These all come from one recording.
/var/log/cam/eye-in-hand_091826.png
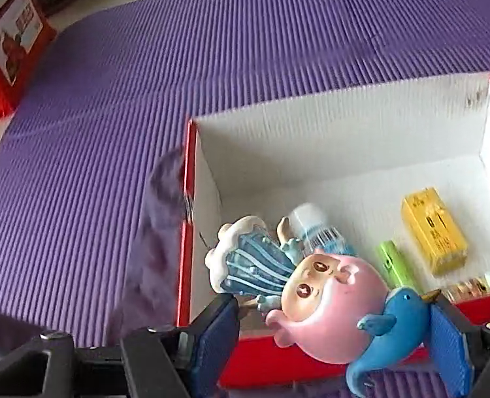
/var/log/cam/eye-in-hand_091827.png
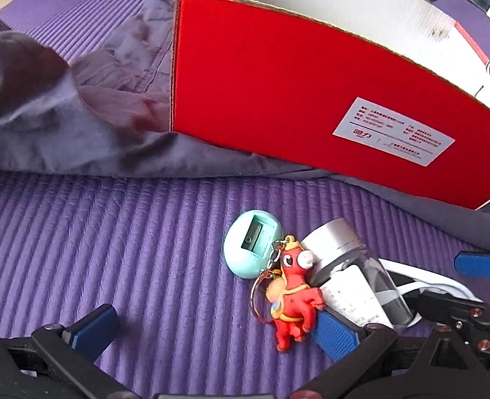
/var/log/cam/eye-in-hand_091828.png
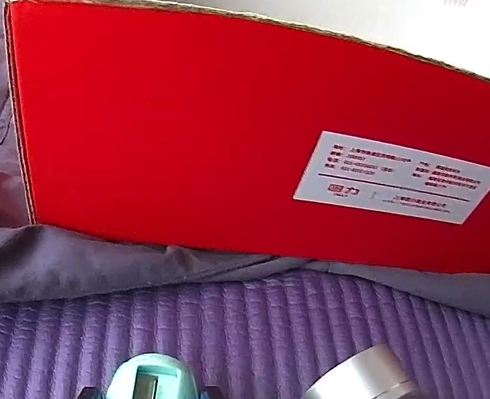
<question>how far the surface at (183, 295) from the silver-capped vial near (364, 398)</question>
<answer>About 9.3 centimetres.</answer>
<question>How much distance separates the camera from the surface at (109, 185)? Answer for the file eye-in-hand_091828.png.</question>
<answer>About 17.8 centimetres.</answer>
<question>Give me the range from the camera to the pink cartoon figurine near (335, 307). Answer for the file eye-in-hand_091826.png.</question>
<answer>About 12.5 centimetres.</answer>
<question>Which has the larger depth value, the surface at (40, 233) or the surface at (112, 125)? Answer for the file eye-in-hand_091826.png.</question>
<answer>The surface at (112, 125).</answer>
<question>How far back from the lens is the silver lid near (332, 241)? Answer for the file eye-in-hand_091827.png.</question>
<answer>About 15.5 centimetres.</answer>
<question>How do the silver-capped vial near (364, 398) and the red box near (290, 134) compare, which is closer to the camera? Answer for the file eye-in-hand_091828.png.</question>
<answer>The silver-capped vial.</answer>
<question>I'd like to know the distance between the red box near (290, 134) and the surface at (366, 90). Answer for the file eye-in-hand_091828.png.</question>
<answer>About 3.0 centimetres.</answer>
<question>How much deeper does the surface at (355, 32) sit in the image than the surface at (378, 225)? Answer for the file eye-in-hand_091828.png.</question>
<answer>About 15.6 centimetres.</answer>
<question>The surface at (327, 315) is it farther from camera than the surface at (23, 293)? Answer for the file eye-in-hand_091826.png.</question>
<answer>No.</answer>
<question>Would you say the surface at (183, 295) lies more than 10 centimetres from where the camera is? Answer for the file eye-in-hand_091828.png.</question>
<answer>Yes.</answer>
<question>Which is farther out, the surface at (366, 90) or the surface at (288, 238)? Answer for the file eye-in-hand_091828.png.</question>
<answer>The surface at (288, 238).</answer>
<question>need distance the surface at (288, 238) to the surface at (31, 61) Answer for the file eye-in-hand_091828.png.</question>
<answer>About 12.1 centimetres.</answer>
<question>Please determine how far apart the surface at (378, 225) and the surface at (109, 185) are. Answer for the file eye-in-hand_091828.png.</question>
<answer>About 10.8 centimetres.</answer>
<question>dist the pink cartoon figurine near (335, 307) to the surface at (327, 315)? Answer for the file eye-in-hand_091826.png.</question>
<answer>About 0.3 centimetres.</answer>
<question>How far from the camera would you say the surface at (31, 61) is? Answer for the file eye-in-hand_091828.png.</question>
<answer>About 13.6 centimetres.</answer>
